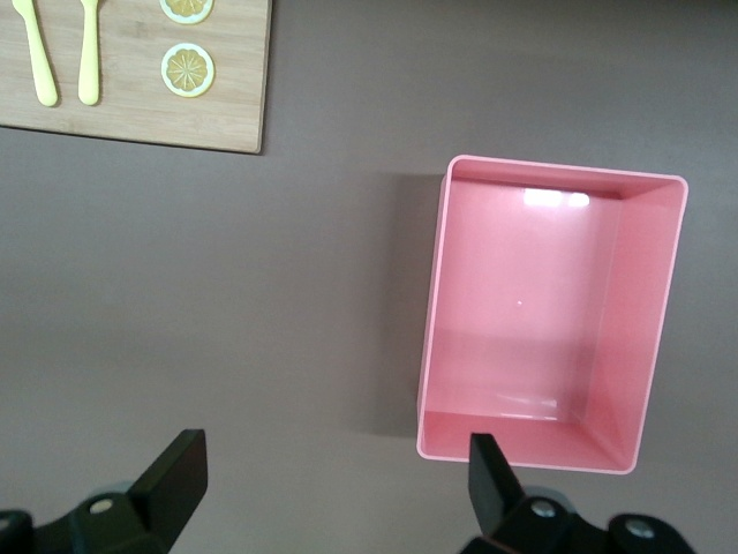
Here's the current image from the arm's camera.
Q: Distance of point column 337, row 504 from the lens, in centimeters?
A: Relative to the camera, point column 337, row 504 sits at a depth of 59.2 cm.
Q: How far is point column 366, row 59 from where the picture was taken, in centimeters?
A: Looking through the camera, point column 366, row 59 is about 51.4 cm away.
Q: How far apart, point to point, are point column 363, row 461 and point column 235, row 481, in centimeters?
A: The distance from point column 363, row 461 to point column 235, row 481 is 17.2 cm.
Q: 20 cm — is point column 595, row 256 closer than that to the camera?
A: No.
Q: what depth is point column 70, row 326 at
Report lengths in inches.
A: From the viewpoint of this photo, point column 70, row 326 is 21.9 in away.
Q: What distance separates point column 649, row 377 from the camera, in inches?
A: In this image, the depth of point column 649, row 377 is roughly 18.2 in.
